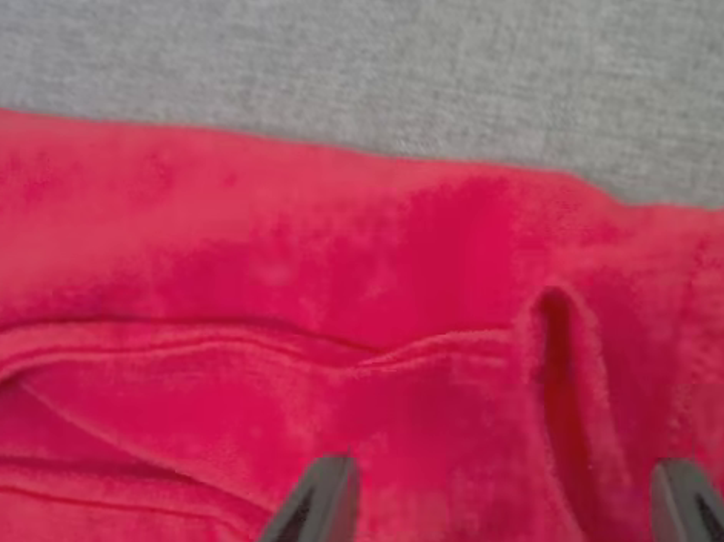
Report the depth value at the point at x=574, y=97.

~14.6 centimetres

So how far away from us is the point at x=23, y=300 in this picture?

~16.1 centimetres

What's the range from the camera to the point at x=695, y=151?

~13.6 centimetres

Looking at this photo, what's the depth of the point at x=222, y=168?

~15.6 centimetres

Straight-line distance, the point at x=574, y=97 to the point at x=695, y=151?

~2.6 centimetres

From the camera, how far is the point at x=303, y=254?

~14.1 centimetres

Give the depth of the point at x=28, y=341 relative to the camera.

~15.7 centimetres

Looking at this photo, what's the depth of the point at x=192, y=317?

~15.0 centimetres

